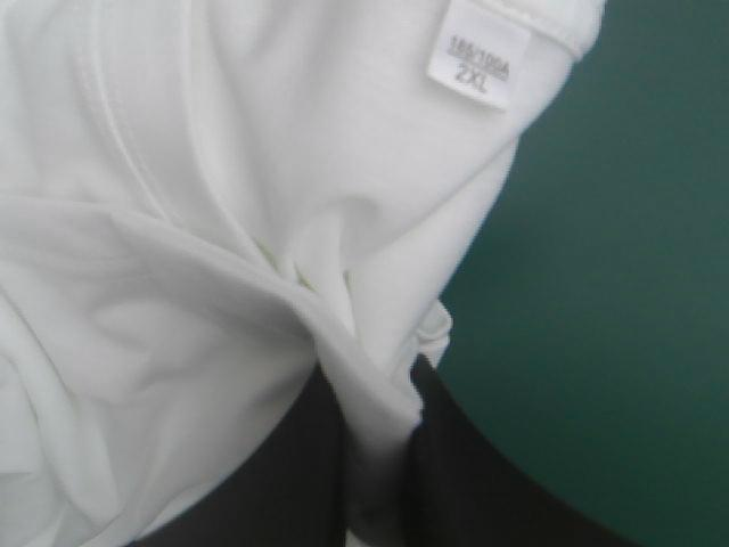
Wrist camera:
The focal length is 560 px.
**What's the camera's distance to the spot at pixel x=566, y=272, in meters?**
Somewhere near 0.170 meters.

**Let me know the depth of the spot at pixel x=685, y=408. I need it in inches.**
I'd estimate 7.1 inches.

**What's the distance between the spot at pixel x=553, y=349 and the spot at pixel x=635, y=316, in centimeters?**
Straight line: 2.6 centimeters.

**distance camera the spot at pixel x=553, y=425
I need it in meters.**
The depth is 0.182 meters.

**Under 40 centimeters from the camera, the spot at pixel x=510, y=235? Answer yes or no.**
Yes

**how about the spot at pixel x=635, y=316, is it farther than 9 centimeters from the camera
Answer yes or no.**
Yes

